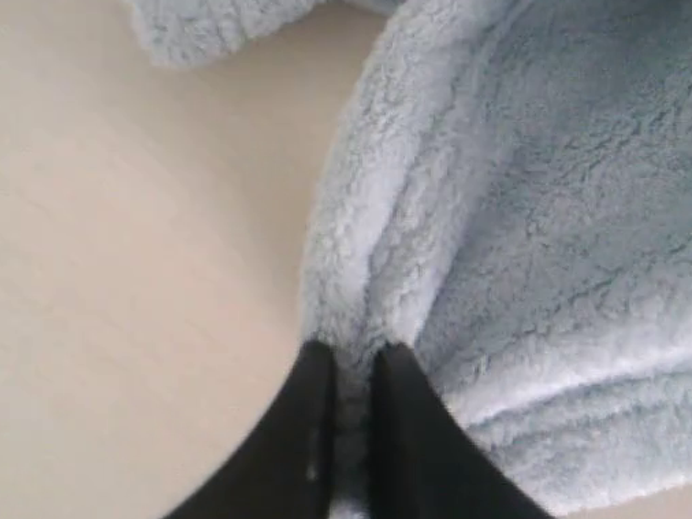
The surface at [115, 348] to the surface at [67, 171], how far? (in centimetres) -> The segment joining the surface at [115, 348] and the surface at [67, 171] has a length of 4.8 centimeters.
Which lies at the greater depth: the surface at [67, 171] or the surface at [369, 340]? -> Of the surface at [67, 171] and the surface at [369, 340], the one with the larger depth is the surface at [67, 171].
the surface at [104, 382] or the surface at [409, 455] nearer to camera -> Out of the surface at [104, 382] and the surface at [409, 455], closest to the camera is the surface at [409, 455].
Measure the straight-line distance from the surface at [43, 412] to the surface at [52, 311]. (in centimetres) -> The actual distance between the surface at [43, 412] and the surface at [52, 311] is close to 2.8 centimeters.
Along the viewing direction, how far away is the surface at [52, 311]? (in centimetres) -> From the lens, the surface at [52, 311] is about 18.5 centimeters away.
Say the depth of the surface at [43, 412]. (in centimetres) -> From where the picture was taken, the surface at [43, 412] is about 18.9 centimeters away.
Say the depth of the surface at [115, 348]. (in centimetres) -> The surface at [115, 348] has a depth from the camera of 18.4 centimeters.
